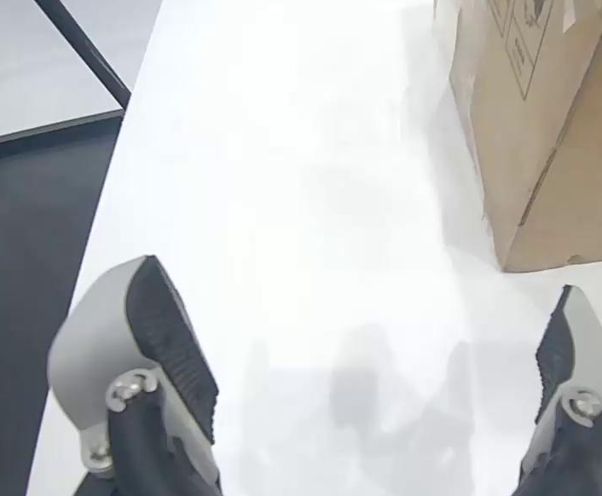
### For this image, is point (283,265) less than 0.6 metres away from the camera?
yes

### depth check: point (1,63) vs point (341,480), which is farther
The more distant is point (1,63).

### Would you say point (336,98) is behind point (463,15), depth-wise, from the camera's view?
yes

### Is point (585,174) more distant from the camera than 0.08 metres?
yes

